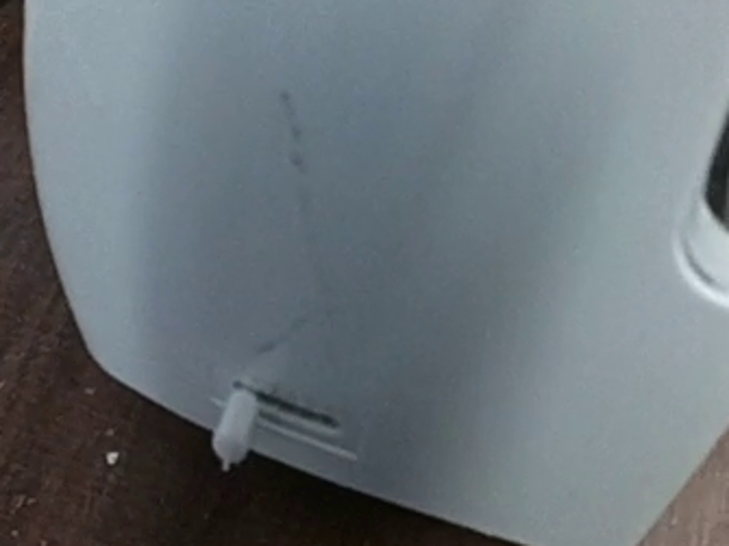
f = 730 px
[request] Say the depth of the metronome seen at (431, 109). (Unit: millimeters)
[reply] 56
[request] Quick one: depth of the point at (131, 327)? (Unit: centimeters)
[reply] 9.8
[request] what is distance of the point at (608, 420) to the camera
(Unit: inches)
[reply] 2.9
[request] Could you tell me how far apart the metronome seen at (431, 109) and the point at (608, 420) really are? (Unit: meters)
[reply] 0.039
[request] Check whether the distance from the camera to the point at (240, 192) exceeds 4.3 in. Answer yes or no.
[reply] no
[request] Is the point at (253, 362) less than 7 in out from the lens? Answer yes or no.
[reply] yes
